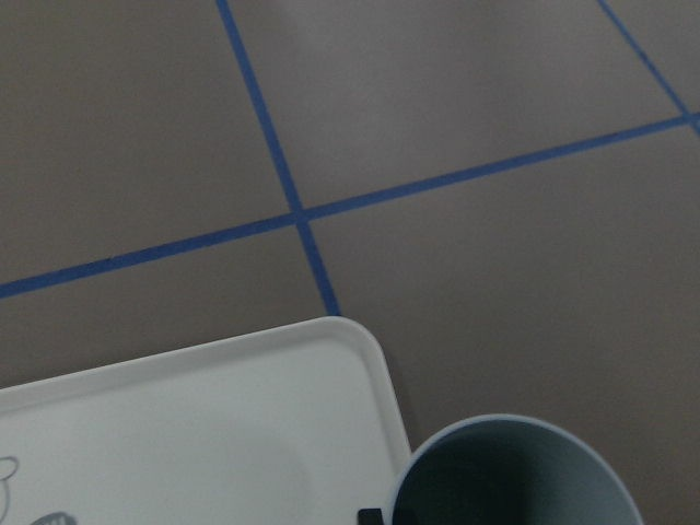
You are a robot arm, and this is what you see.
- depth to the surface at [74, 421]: 30 centimeters
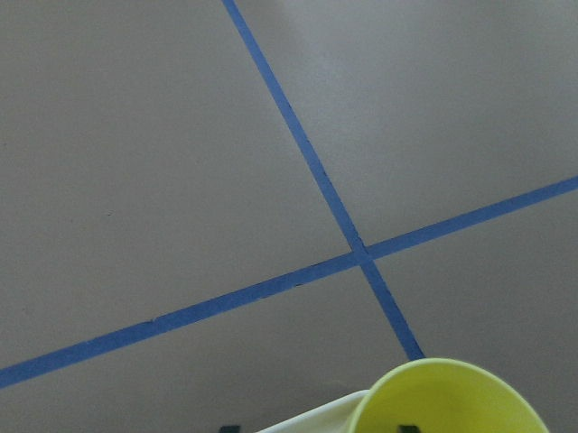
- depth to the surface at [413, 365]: 20 centimeters
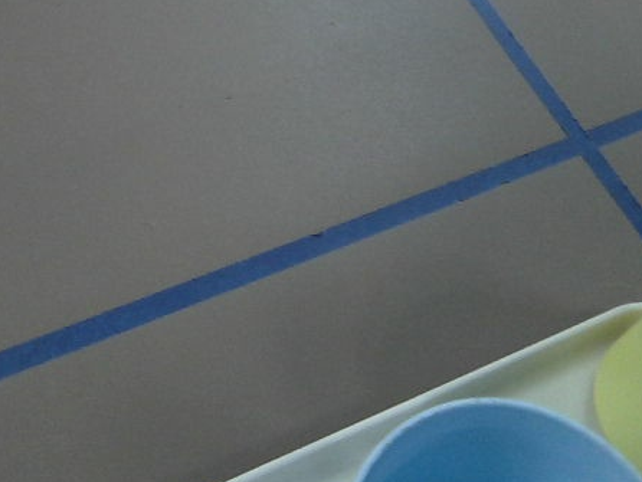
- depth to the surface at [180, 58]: 30 centimeters
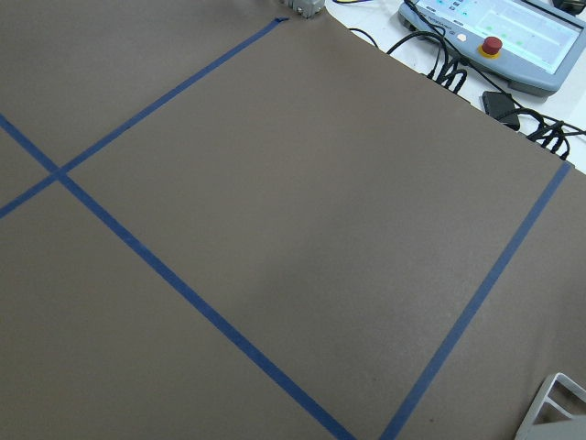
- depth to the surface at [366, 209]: 44 centimeters
